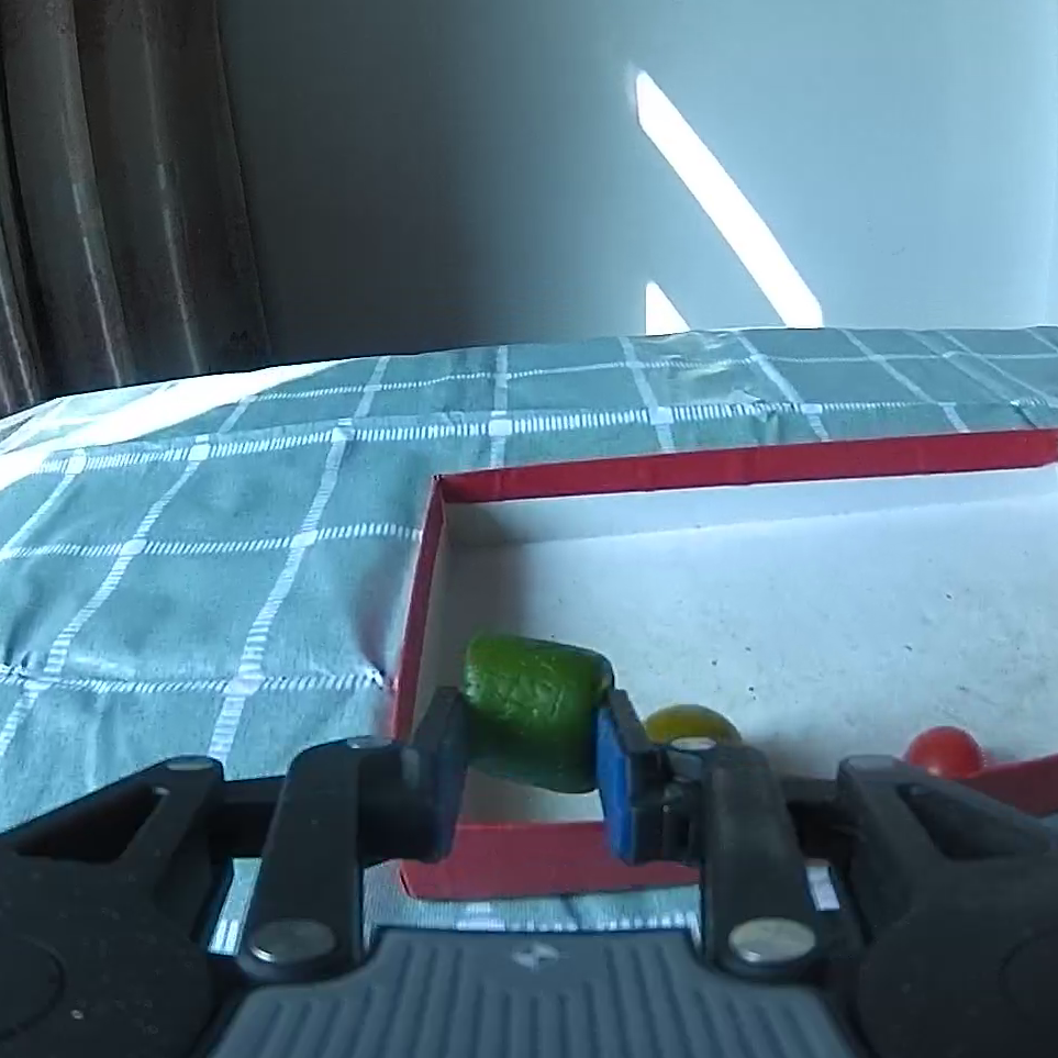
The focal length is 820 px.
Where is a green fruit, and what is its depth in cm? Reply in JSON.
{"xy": [531, 692], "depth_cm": 14.1}
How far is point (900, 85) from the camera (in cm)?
88.8
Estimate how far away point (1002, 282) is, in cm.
96.2
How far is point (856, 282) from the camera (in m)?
1.037
